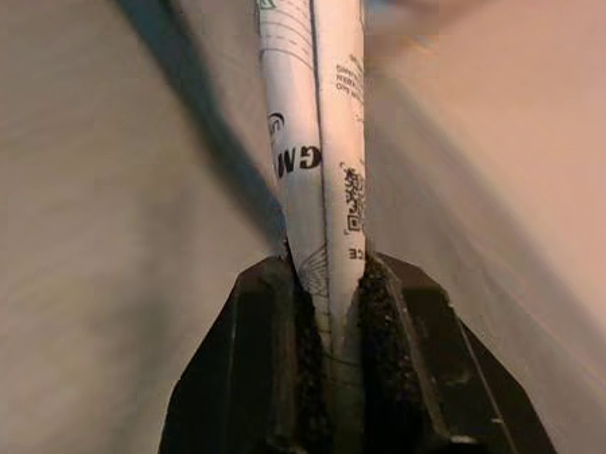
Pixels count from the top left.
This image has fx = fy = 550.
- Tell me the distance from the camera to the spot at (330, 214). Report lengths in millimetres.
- 79 millimeters
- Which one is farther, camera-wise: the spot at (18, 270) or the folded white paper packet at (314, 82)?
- The spot at (18, 270)
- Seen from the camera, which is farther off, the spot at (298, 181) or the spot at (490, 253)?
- The spot at (490, 253)
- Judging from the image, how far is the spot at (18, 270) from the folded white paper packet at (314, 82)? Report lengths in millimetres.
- 826 millimeters
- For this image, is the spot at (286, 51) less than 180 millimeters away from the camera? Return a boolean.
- True
